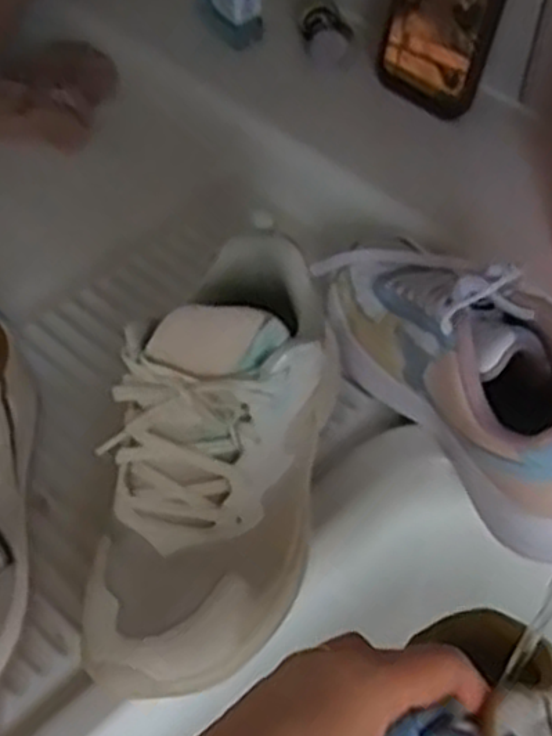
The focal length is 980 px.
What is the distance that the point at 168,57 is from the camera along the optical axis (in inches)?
29.73

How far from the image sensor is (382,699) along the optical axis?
0.297 meters

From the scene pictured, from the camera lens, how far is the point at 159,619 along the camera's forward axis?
0.424 meters

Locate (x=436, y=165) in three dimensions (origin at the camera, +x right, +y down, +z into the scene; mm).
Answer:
(110, -138, 691)

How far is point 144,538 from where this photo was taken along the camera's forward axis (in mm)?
448

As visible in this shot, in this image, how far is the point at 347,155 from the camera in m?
0.714

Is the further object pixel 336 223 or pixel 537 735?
pixel 336 223

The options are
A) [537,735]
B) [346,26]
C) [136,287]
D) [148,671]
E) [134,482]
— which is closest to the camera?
[537,735]

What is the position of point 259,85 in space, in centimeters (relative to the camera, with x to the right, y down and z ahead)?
(-1.2, -20.4, 74.1)

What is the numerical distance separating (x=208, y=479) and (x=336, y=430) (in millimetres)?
134

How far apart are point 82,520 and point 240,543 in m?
0.114

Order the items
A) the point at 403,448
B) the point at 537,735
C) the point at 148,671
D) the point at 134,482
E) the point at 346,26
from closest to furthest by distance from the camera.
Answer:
the point at 537,735 → the point at 148,671 → the point at 134,482 → the point at 403,448 → the point at 346,26

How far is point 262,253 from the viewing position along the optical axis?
20.74 inches

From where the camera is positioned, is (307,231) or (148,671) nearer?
(148,671)

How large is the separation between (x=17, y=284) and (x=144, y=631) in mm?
300

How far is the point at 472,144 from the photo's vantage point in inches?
27.01

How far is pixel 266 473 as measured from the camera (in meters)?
0.467

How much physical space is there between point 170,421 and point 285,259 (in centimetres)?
11.9

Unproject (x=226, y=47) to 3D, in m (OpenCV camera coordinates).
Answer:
(-0.036, -0.232, 0.747)

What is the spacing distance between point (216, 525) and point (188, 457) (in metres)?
0.035

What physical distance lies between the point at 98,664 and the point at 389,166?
0.420m

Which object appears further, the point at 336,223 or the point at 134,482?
the point at 336,223

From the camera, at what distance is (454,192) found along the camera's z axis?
2.222 ft
